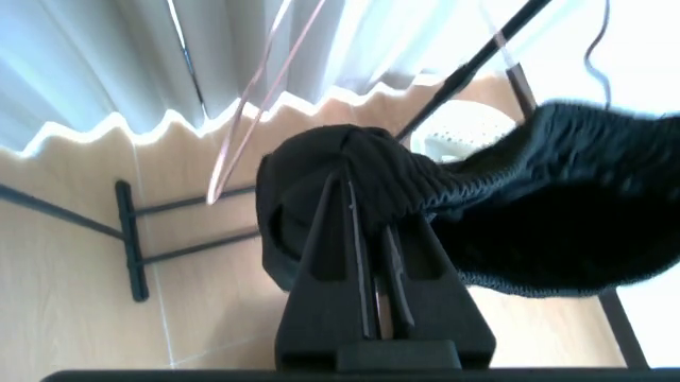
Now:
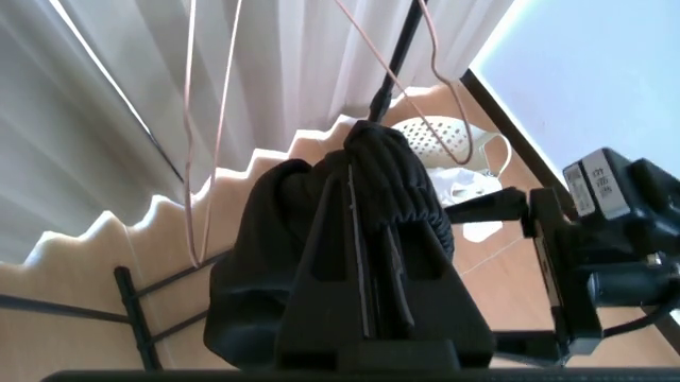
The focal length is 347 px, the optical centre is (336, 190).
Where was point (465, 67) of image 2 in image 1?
[516, 61]
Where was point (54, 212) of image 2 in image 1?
[65, 108]
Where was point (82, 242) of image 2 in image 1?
[85, 144]
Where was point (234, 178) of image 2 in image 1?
[255, 117]
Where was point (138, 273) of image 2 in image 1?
[139, 191]
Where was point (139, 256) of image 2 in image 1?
[143, 173]
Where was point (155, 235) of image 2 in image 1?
[163, 155]
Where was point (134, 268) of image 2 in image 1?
[135, 186]
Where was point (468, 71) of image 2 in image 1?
[517, 65]
